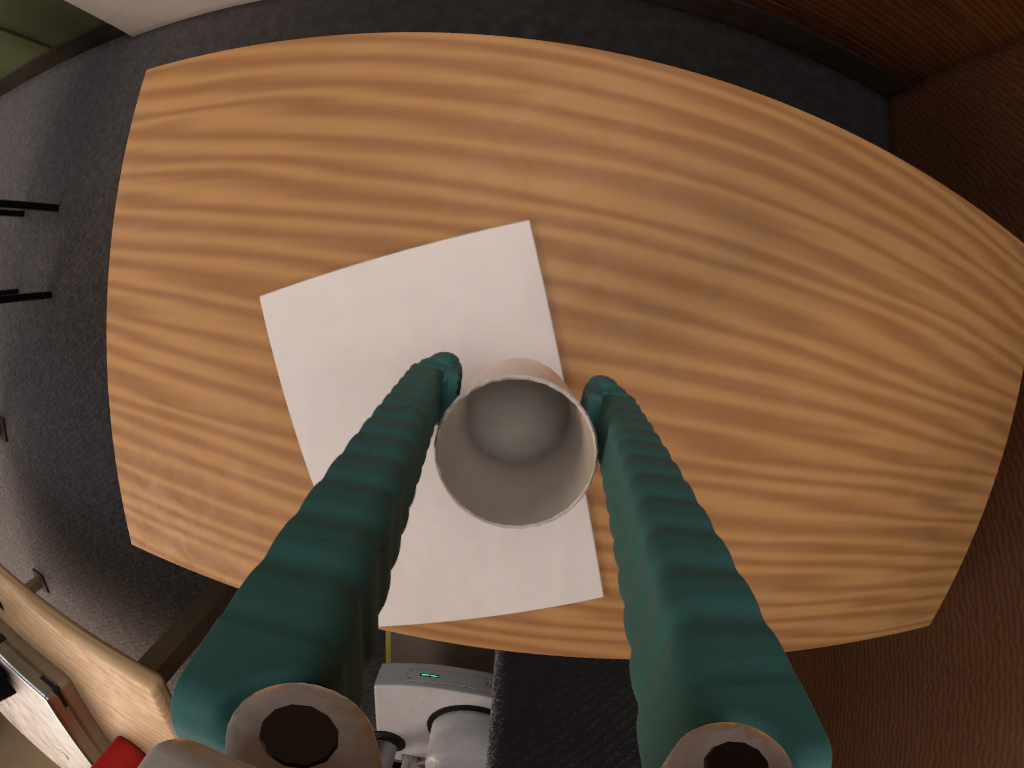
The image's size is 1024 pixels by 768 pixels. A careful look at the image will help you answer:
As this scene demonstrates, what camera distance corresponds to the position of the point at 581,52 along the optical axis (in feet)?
1.05

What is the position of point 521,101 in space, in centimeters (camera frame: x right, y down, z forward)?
(0.8, -23.6, 33.1)

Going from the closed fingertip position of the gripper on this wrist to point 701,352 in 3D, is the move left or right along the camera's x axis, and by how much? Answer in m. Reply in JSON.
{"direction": "right", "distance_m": 0.158}

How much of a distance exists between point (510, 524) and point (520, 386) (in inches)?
4.06

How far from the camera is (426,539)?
1.335 feet

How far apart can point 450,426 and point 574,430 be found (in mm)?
82

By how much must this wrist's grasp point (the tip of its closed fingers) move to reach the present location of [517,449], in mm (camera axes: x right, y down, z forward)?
(-2, 35, 15)

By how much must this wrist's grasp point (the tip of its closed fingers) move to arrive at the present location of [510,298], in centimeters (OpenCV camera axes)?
(-0.7, -8.0, 5.9)

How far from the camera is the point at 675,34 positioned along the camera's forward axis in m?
0.98

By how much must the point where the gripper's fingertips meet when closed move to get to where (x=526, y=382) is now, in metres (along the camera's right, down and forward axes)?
(0.004, -0.012, 0.005)

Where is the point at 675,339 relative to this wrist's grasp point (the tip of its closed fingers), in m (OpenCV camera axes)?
(0.133, -0.049, 0.064)

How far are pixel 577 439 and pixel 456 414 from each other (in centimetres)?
7.5

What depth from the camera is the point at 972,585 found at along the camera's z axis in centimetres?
59.6

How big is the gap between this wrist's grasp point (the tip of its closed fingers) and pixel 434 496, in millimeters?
151

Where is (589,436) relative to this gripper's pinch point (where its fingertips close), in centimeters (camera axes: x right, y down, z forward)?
(3.5, 1.6, -6.7)

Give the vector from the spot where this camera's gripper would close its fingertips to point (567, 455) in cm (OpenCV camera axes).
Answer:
(3.0, 3.4, -1.8)

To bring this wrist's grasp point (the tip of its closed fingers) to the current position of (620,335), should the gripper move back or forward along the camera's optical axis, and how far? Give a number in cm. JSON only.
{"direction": "forward", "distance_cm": 6.5}

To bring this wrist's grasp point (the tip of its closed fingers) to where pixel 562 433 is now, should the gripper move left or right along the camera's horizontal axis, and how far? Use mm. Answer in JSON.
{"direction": "right", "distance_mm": 30}

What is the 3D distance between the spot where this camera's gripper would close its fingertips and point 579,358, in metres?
0.09

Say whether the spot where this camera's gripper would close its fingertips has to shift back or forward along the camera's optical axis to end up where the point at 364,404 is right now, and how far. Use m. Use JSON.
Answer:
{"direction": "forward", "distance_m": 0.079}
